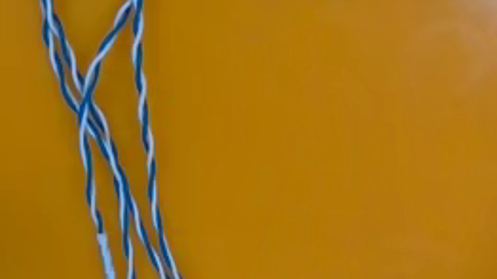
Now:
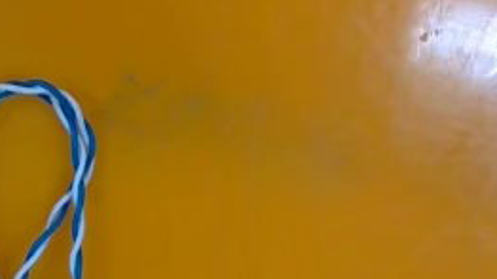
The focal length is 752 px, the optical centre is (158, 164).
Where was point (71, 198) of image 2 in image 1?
[132, 3]
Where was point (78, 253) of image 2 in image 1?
[138, 46]
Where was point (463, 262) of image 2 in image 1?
[447, 51]
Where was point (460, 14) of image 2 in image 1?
out of view
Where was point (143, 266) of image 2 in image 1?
[189, 58]
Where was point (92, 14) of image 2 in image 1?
out of view
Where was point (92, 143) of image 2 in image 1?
out of view
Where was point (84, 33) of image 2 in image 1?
out of view
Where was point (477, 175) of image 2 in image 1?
out of view
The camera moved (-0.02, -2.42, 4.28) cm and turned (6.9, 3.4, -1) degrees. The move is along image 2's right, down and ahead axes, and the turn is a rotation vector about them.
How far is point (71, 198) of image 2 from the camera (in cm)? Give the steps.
Match in image 1: (132, 3)
Lens distortion: small
Corrected for the turn = (132, 3) rotated by (-6.9, -3.4, 1) degrees = (90, 95)
Shift in y = 95 − 198 = -103 px
Pixels from centre = 95 − 164 = -69 px
Depth = (focal length × move down − pixels from centre × move ahead) / shift = (752 × (-2.42) − (-69) × 4.28) / (-103) = (-1819.84 − (-295.32)) / (-103) = -1524.52 / (-103) = 14.8 cm
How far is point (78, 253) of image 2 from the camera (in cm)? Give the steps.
Match in image 1: (138, 46)
Lens distortion: small
Corrected for the turn = (138, 46) rotated by (-6.9, -3.4, 1) degrees = (95, 137)
Shift in y = 137 − 253 = -116 px
Pixels from centre = 137 − 164 = -27 px
Depth = (focal length × move down − pixels from centre × move ahead) / shift = (752 × (-2.42) − (-27) × 4.28) / (-116) = (-1819.84 − (-115.56)) / (-116) = -1704.28 / (-116) = 14.7 cm
